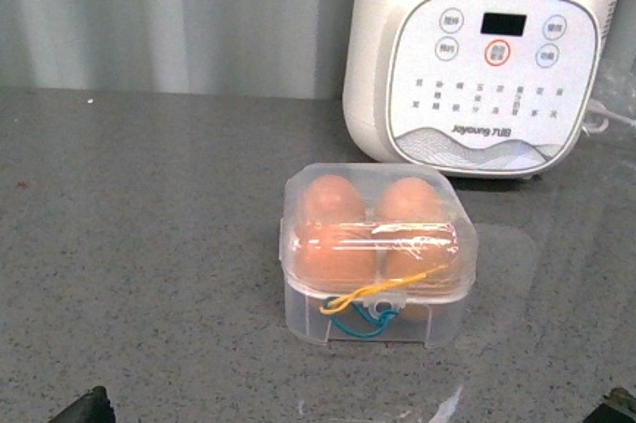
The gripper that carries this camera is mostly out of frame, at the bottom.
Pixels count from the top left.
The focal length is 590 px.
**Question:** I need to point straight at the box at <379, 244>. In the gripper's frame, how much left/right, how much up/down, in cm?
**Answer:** Shift 3.1 centimetres right and 5.6 centimetres down.

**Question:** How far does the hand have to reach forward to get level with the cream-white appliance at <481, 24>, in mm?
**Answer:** 375 millimetres or so.

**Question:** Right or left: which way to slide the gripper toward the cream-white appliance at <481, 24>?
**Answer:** Hmm, right.

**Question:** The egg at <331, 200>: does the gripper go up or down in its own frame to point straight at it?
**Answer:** You'd move down.

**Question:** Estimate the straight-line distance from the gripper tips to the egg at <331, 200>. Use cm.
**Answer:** About 23.2 centimetres straight-line.

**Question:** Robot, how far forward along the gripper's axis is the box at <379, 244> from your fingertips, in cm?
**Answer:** It's 18.2 centimetres.

